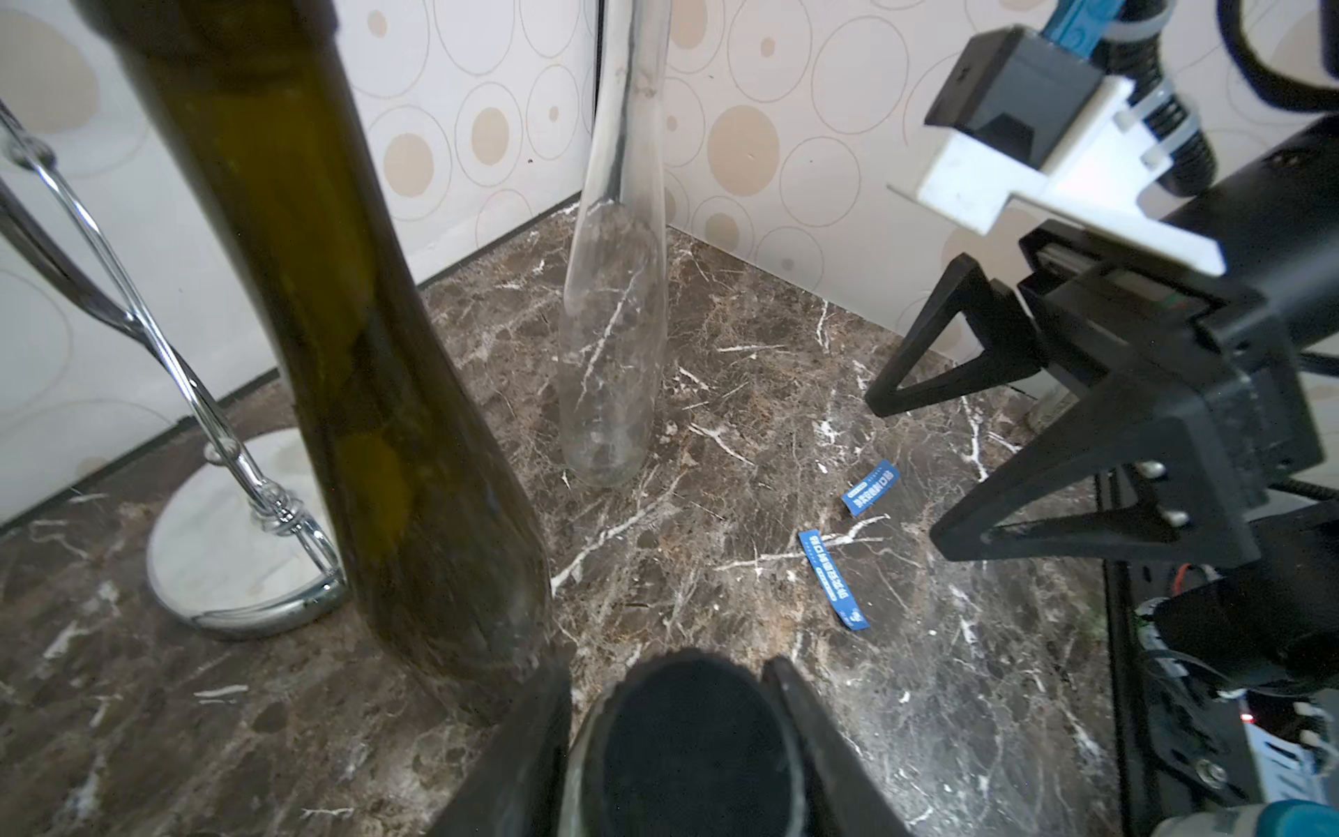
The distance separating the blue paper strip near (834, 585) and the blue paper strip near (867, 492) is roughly 99 mm.
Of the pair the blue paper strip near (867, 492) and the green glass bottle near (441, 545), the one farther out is the blue paper strip.
